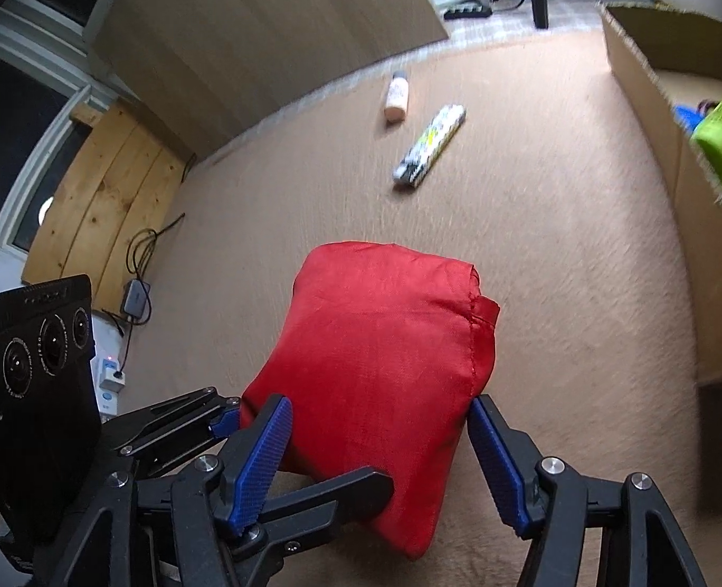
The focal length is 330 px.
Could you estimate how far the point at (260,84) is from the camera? 16.6 in
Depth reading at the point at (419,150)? 8.8 in
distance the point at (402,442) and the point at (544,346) 3.6 in
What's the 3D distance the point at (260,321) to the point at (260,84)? 15.4 in
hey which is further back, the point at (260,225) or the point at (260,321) the point at (260,225)
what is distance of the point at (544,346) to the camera 5.6 in
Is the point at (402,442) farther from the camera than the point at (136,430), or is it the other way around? the point at (136,430)
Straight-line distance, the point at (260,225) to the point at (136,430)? 10.0 in
